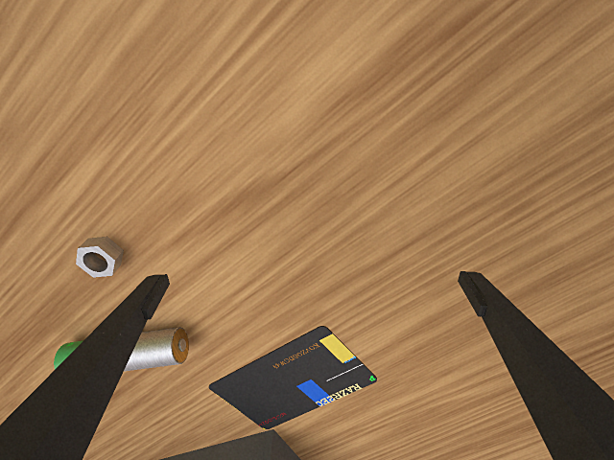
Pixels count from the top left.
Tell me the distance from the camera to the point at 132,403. 22.6 centimetres
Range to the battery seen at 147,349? 17.7 centimetres
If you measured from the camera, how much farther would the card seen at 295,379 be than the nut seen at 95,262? 4.1 centimetres
